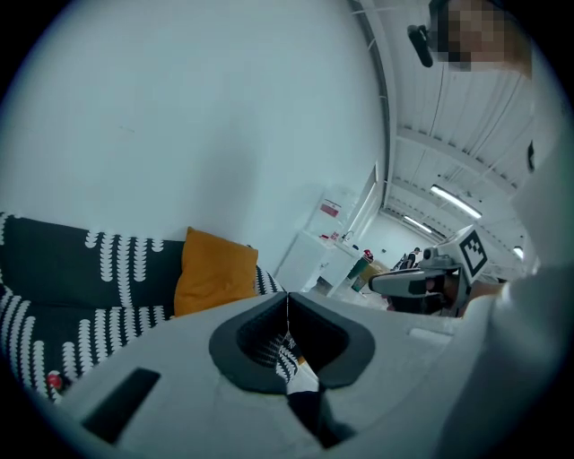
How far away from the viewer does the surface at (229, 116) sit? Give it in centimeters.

Around 41.4 cm.

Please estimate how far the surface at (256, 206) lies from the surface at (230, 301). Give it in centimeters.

Around 49.3 cm.

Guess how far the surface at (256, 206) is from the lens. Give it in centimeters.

Around 74.0 cm.

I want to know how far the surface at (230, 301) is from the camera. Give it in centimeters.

Around 47.5 cm.

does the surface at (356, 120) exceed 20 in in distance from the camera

Yes.

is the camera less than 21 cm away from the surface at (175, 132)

No.

